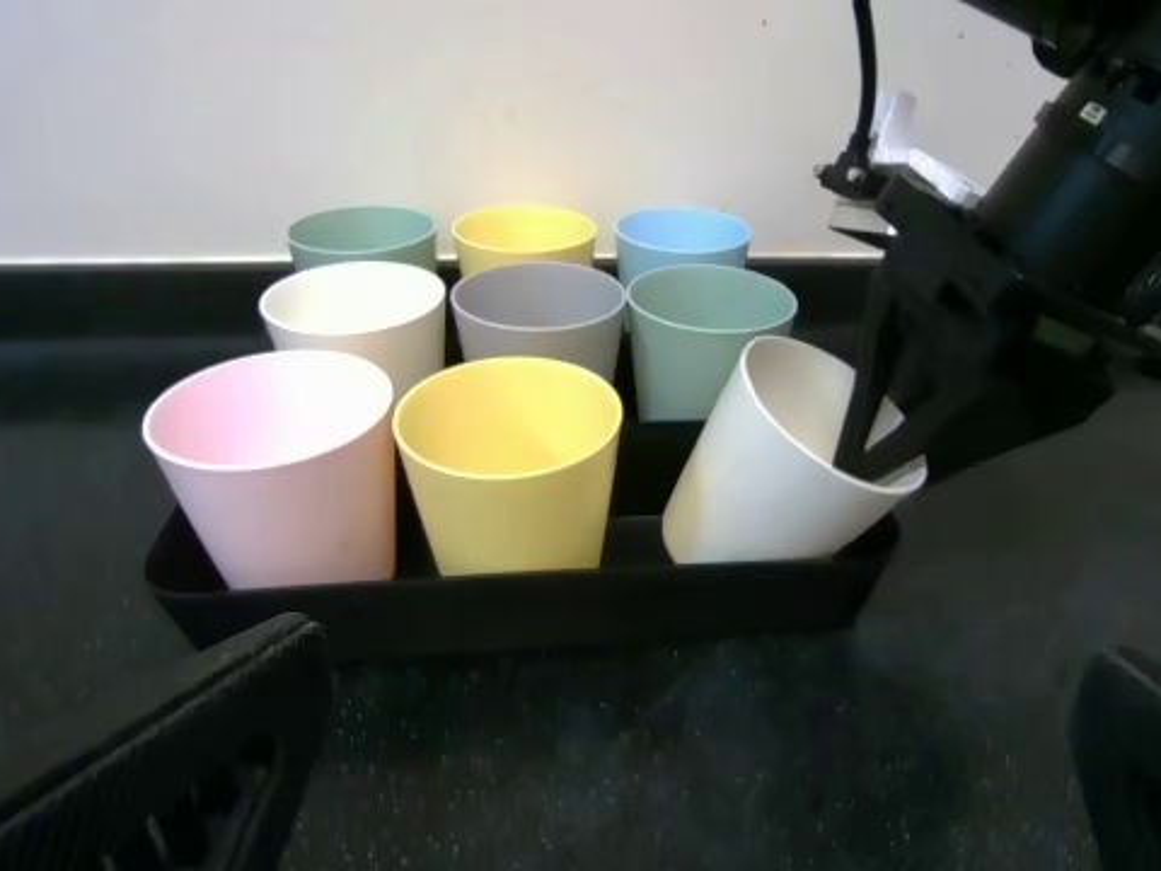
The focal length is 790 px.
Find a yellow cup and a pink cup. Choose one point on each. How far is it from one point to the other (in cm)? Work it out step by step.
Yellow cup: at (509, 422), depth ≈ 29.3 cm
Pink cup: at (267, 431), depth ≈ 27.9 cm
Gap across the image ≈ 8.4 cm
Depth gap = 29.3 - 27.9 = 1.4 cm
Total distance = √(gap across the image² + depth gap²) = √(8.4² + 1.4²) = 8.5 cm
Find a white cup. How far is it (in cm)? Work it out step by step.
Pixel: (765, 504)
Edge pixels: (702, 432), (877, 520)
Span in pixels = √((877 - 702)² + (520 - 432)²) = 196 px
Actual span ≈ 6.6 cm
Distance from the camera = focal length × actual span / span in pixels = 790 × 6.6 / 196 = 26.6 cm
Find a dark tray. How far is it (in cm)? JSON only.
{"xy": [647, 601], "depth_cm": 27.1}
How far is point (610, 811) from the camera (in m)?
0.234
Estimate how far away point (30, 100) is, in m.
0.410
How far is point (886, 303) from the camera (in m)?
0.248
